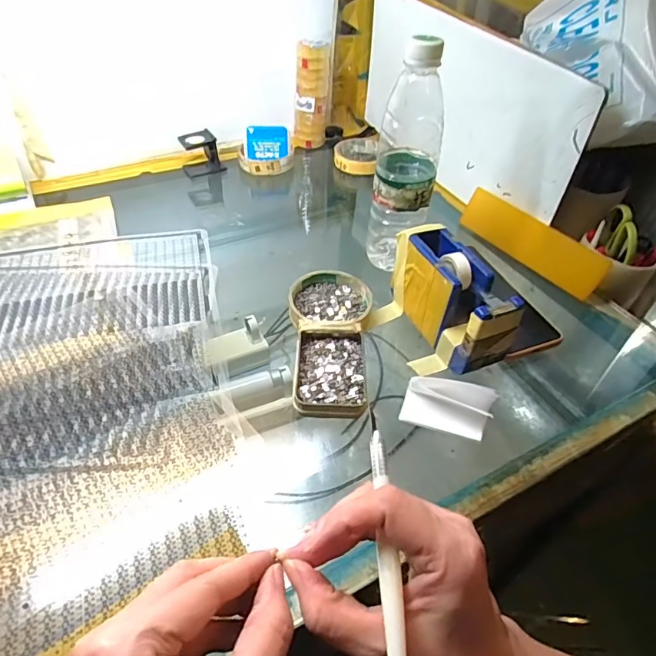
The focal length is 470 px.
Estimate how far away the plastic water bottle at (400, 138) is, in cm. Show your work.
Edges: (421, 34), (388, 272)
Actual span ≈ 24.3 cm
Span in pixels = √((421 - 388)² + (272 - 34)²) = 240 px
Depth = focal length × actual span / span in pixels = 470 × 24.3 / 240 = 47.6 cm
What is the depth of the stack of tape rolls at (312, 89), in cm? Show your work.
Edges: (315, 41), (310, 149)
Actual span ≈ 16.8 cm
Span in pixels = √((315 - 310)² + (149 - 41)²) = 108 px
Depth = focal length × actual span / span in pixels = 470 × 16.8 / 108 = 73.1 cm
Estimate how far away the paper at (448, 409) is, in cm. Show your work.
Edges: (405, 393), (492, 416)
Actual span ≈ 7.4 cm
Span in pixels = √((492 - 405)² + (416 - 393)²) = 90 px
Depth = focal length × actual span / span in pixels = 470 × 7.4 / 90 = 38.6 cm
